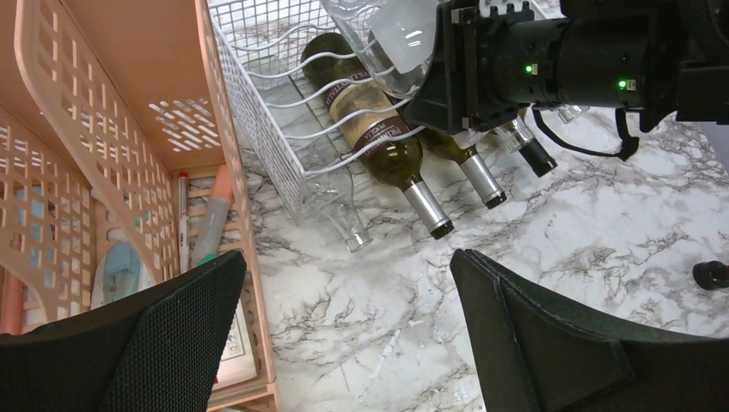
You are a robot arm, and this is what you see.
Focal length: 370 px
| the wine bottle @ column 441, row 150 L/R of the jaws | Right |
| approach-axis distance from the gripper tips to the wine bottle @ column 441, row 150 | 0.28 m |
